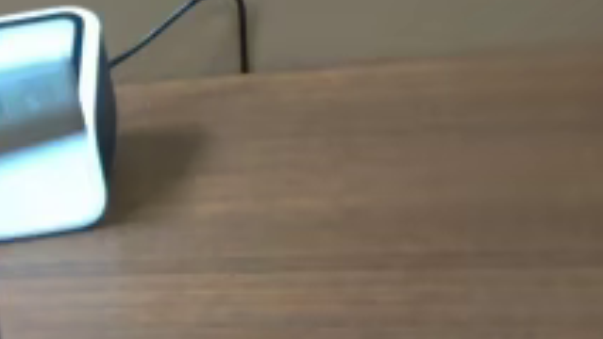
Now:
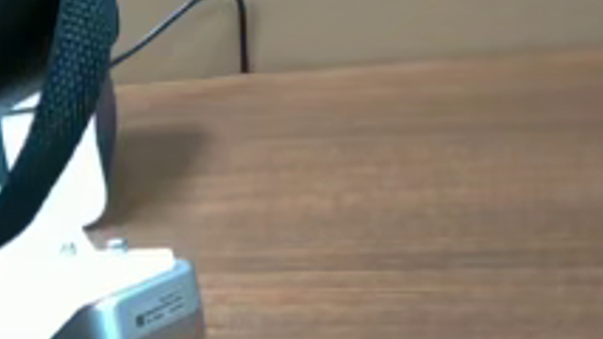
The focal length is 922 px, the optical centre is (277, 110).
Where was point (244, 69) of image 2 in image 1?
[244, 69]
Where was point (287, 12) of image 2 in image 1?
[285, 12]
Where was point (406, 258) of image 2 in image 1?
[405, 258]
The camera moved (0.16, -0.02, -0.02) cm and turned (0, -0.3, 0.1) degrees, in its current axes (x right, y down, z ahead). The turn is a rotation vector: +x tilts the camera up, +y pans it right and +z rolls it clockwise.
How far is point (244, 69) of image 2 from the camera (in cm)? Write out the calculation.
Same point in image 1: (244, 69)
Lens distortion: small
With the camera's turn undone = (244, 69) rotated by (0, 0.3, -0.1) degrees = (249, 69)
Parallax in x = 249 - 244 = 5 px, too small to triangulate
Depth by eye ~ 65.0 cm
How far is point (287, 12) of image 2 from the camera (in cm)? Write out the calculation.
Same point in image 1: (285, 12)
Lens distortion: small
With the camera's turn undone = (285, 12) rotated by (0, 0.3, -0.1) degrees = (290, 12)
Parallax in x = 290 - 287 = 3 px, too small to triangulate
Depth by eye ~ 62.6 cm
